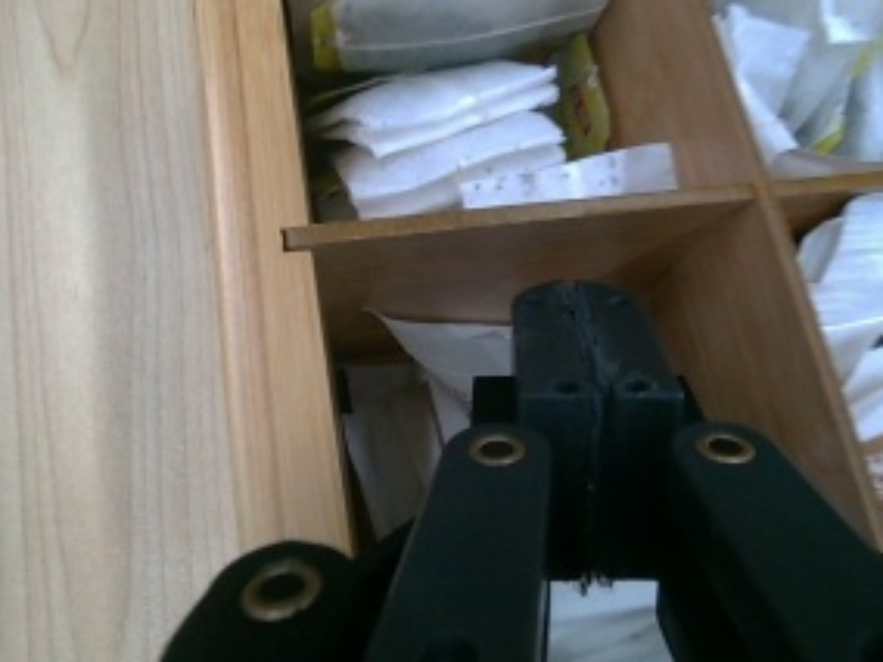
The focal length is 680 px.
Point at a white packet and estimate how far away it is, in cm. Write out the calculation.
Location: (629, 172)
Edges: (466, 199), (671, 165)
Apparent size = √((671 - 466)² + (199 - 165)²) = 208 px
Physical size ≈ 3.8 cm
Depth = focal length × physical size / apparent size = 680 × 3.8 / 208 = 12.4 cm
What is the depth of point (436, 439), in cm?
14.4
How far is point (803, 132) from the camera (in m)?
0.15
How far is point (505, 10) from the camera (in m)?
0.13
